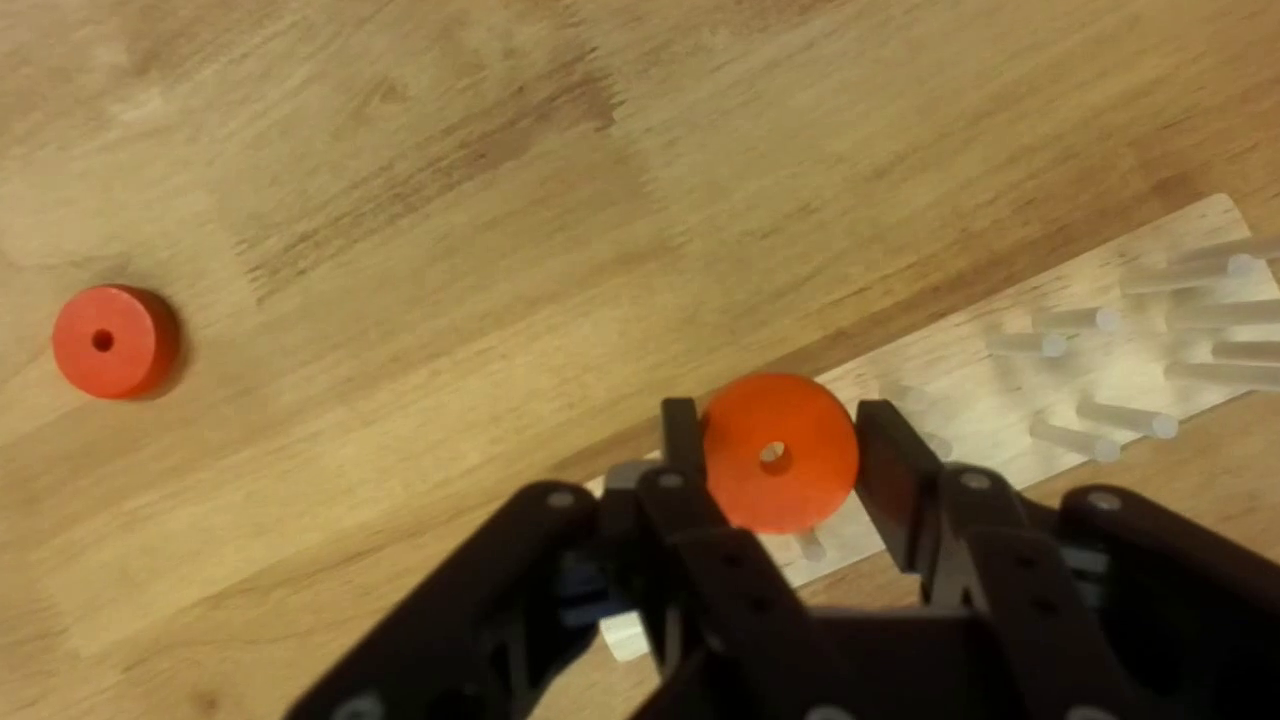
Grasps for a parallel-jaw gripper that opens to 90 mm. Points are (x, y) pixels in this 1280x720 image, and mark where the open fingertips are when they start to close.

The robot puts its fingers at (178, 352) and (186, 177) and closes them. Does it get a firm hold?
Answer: No

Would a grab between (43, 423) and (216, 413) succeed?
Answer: No

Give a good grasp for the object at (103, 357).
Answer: [[122, 429], [127, 255]]

